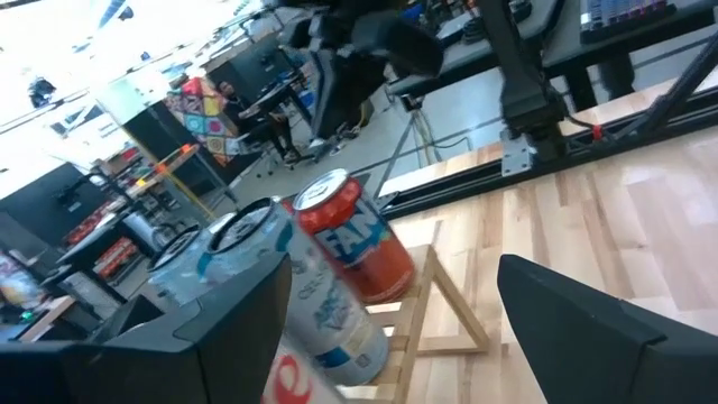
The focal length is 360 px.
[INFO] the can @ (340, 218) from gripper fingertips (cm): 18.2
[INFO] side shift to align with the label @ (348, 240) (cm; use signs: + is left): 2.2
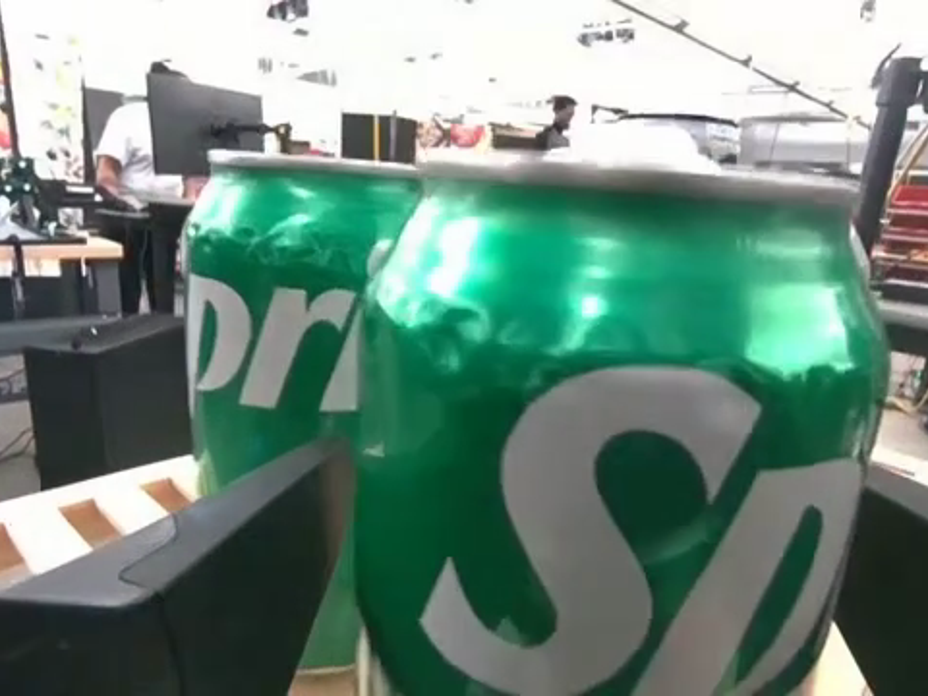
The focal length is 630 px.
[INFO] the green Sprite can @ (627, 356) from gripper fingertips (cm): 5.4
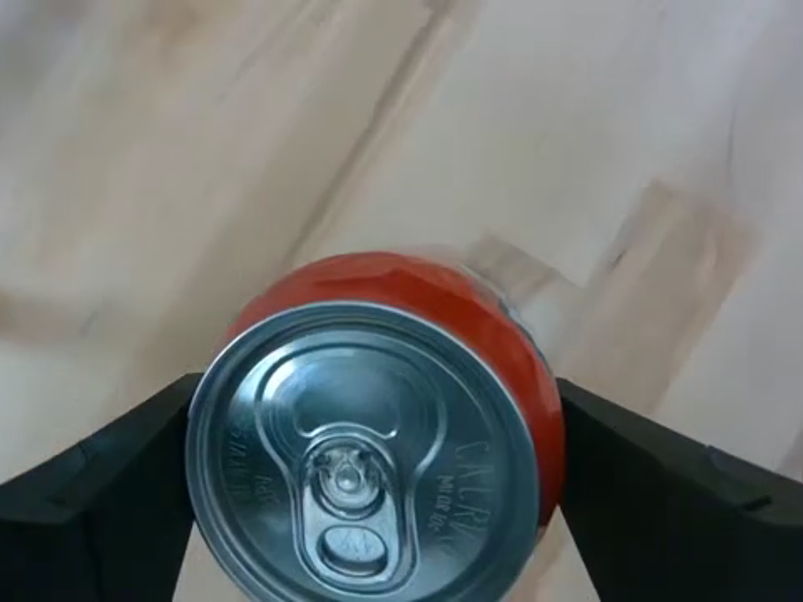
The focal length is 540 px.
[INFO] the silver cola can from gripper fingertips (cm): 3.1
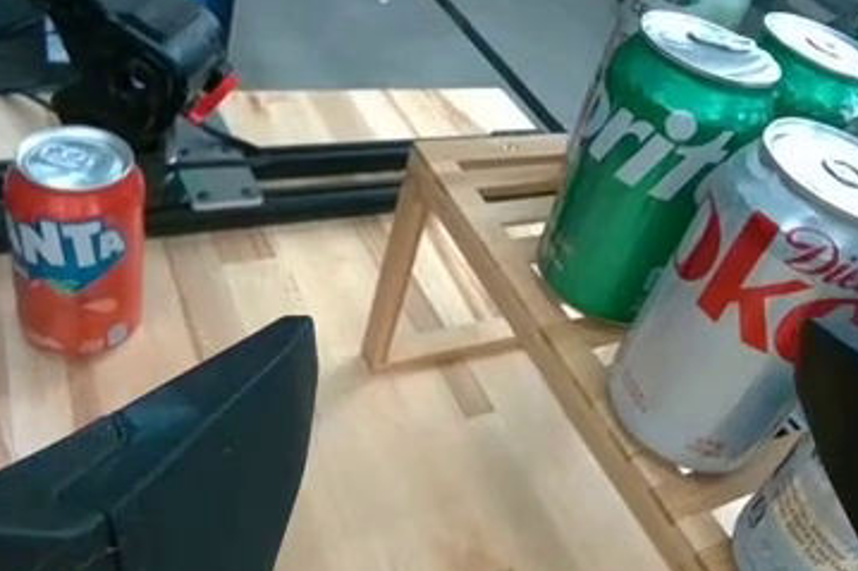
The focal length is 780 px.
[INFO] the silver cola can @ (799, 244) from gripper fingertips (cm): 13.6
